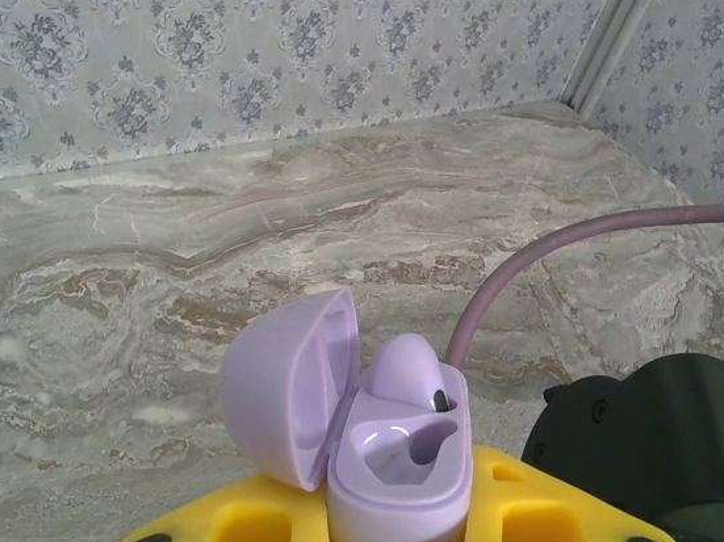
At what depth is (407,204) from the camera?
0.527 metres

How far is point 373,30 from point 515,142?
0.751 feet

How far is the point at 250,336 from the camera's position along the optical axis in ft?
0.248

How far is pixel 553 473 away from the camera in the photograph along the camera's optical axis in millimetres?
133

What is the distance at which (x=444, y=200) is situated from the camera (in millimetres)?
543

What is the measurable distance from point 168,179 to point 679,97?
2.236ft

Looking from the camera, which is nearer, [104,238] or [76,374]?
[76,374]

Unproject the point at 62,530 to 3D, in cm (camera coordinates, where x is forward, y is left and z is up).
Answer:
(27.2, 15.8, -13.7)

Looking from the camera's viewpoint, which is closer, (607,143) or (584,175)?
(584,175)

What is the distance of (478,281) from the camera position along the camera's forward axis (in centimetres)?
46.5

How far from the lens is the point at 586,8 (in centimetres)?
71.8

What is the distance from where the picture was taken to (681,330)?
18.40 inches

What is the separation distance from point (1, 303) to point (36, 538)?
17.0 cm

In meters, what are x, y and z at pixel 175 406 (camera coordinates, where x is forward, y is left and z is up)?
(0.332, 0.119, -0.087)

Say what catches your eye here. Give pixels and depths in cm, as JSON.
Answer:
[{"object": "open lavender charging case", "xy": [396, 473], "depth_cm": 7.5}]

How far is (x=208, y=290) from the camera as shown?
40.3 cm

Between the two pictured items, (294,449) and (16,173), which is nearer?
(294,449)

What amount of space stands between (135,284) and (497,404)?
0.936 feet
